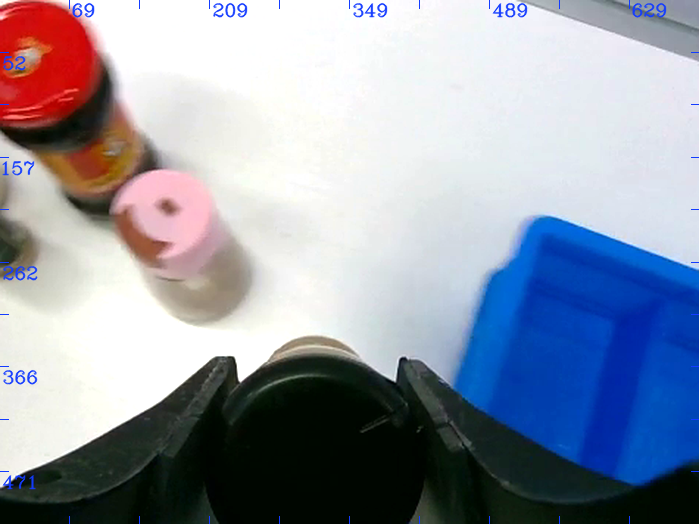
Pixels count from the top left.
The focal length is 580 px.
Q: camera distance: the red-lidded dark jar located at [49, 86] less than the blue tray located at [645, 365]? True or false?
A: True
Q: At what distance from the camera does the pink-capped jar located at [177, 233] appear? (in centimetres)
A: Roughly 27.1 centimeters
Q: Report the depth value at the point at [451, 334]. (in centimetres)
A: Roughly 37.3 centimeters
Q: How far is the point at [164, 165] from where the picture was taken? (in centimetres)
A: Roughly 39.5 centimeters
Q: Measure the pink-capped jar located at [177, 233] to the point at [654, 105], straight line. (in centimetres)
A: Roughly 35.9 centimeters
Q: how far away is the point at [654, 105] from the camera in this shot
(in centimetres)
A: Roughly 43.6 centimeters
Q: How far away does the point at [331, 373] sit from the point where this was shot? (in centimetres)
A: Roughly 10.2 centimeters
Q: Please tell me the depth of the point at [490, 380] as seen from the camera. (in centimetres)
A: Roughly 28.6 centimeters
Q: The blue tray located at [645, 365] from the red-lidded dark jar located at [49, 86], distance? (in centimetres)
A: Roughly 35.2 centimeters
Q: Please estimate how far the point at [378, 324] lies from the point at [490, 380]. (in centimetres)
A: Roughly 10.1 centimeters
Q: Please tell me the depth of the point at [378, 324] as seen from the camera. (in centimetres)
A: Roughly 37.1 centimeters
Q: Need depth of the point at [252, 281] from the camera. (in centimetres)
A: Roughly 37.4 centimeters
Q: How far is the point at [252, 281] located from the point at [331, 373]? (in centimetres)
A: Roughly 27.9 centimeters
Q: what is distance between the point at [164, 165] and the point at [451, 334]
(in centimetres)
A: Roughly 22.4 centimeters
